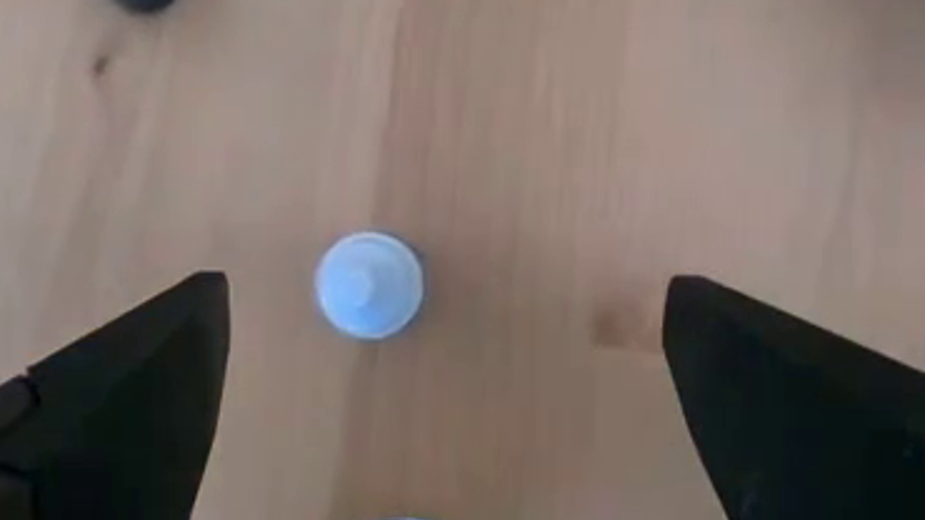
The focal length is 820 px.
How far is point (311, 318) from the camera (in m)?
0.17
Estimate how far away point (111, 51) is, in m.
0.18
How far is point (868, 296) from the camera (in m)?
0.16
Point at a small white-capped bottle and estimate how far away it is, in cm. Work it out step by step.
Pixel: (368, 283)
Edge pixels: (370, 231), (370, 341)
Span in the image = 341 - 231 = 110 px
Actual span ≈ 1.8 cm
Depth = focal length · actual span / span in the image = 820 · 1.8 / 110 = 13.4 cm
